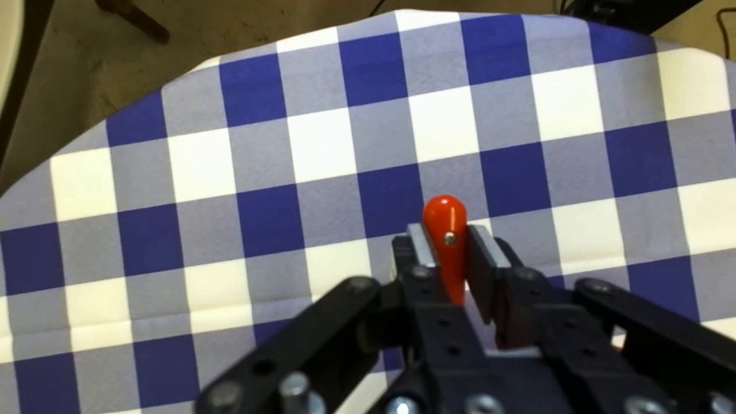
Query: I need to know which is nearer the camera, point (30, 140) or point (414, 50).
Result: Point (414, 50) is nearer the lens.
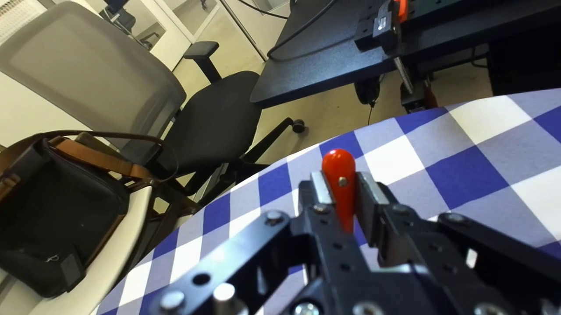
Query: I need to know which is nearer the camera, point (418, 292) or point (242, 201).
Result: Point (418, 292) is nearer the lens.
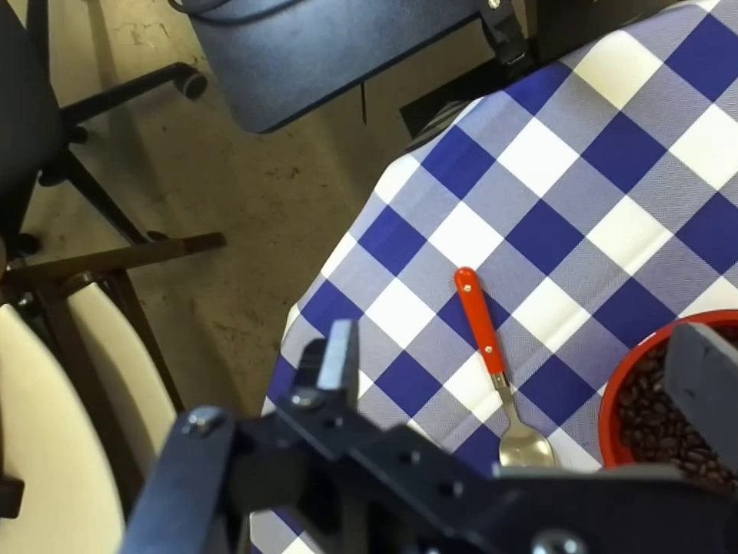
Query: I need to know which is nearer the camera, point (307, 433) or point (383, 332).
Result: Point (307, 433) is nearer the lens.
